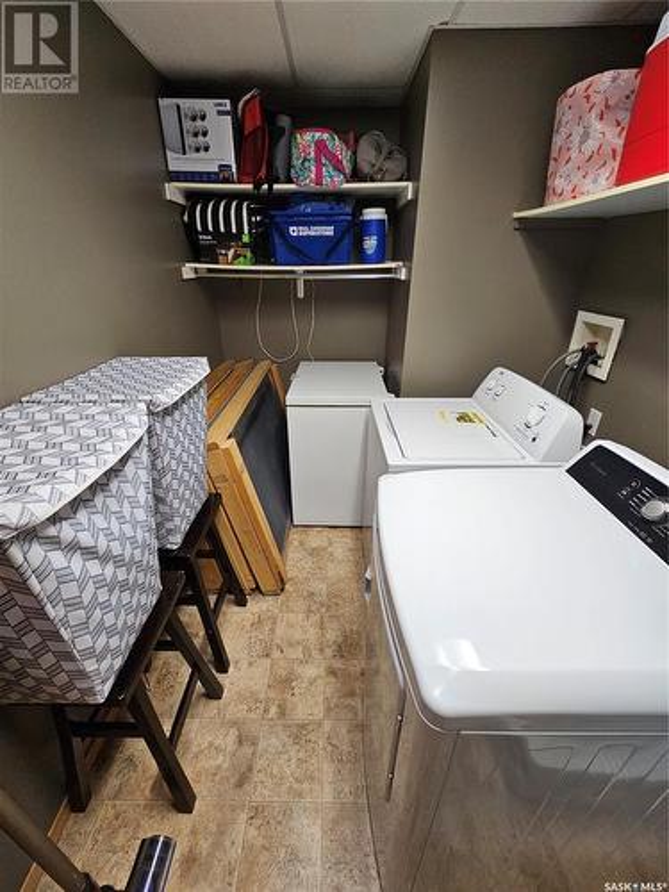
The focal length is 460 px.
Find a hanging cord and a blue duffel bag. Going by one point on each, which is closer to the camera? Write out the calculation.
Hanging cord: pixel (259, 330), depth: about 236.2 cm
Blue duffel bag: pixel (313, 234), depth: about 188.4 cm
Depths: 188.4 < 236.2
Answer: blue duffel bag
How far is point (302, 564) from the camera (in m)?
1.91
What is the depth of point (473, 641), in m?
0.75
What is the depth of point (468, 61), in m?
1.47
